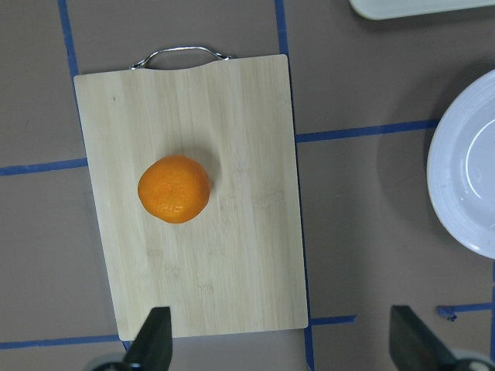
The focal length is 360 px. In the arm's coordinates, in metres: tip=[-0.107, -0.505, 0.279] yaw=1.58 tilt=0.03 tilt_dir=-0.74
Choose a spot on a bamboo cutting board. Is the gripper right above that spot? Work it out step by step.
Bamboo cutting board: at (226, 268)
Where the gripper would land: (265, 204)
Offset right in the image ≈ -0.050 m
Offset up in the image ≈ -0.081 m
Image right, in the arm's axes = (cos(yaw), sin(yaw)) = (cos(1.58), sin(1.58)) = (-0.009, 1.000)
Image up, in the arm's axes = (-sin(yaw), cos(yaw)) = (-1.000, -0.009)
Move = offset right × image right + offset up × image up = -0.050 × (-0.009, 1.000) + (-0.081) × (-1.000, -0.009) = (0.081, -0.049) m
Target = tip + move = (-0.107, -0.505) + (0.081, -0.049) = (-0.026, -0.554) m
Length of the move = √(0.081² + (-0.049)²) = 0.095 m
Lined up (within 0.02 m)? 0.095 ≥ 0.02, so no
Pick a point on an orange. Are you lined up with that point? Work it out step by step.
Orange: at (174, 185)
Where the gripper would land: (265, 204)
Offset right in the image ≈ -0.092 m
Offset up in the image ≈ 0.034 m
Image right, in the arm's axes = (cos(yaw), sin(yaw)) = (cos(1.58), sin(1.58)) = (-0.009, 1.000)
Image up, in the arm's axes = (-sin(yaw), cos(yaw)) = (-1.000, -0.009)
Move = offset right × image right + offset up × image up = -0.092 × (-0.009, 1.000) + 0.034 × (-1.000, -0.009) = (-0.033, -0.092) m
Target = tip + move = (-0.107, -0.505) + (-0.033, -0.092) = (-0.140, -0.597) m
Length of the move = √((-0.033)² + (-0.092)²) = 0.098 m
Lined up (within 0.02 m)? 0.098 ≥ 0.02, so no
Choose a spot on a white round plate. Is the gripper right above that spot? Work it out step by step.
White round plate: at (461, 156)
Where the gripper would land: (265, 204)
Offset right in the image ≈ 0.224 m
Offset up in the image ≈ 0.053 m
Image right, in the arm's axes = (cos(yaw), sin(yaw)) = (cos(1.58), sin(1.58)) = (-0.009, 1.000)
Image up, in the arm's axes = (-sin(yaw), cos(yaw)) = (-1.000, -0.009)
Move = offset right × image right + offset up × image up = 0.224 × (-0.009, 1.000) + 0.053 × (-1.000, -0.009) = (-0.055, 0.224) m
Target = tip + move = (-0.107, -0.505) + (-0.055, 0.224) = (-0.162, -0.281) m
Length of the move = √((-0.055)² + 0.224²) = 0.231 m
Lined up (within 0.02 m)? 0.231 ≥ 0.02, so no
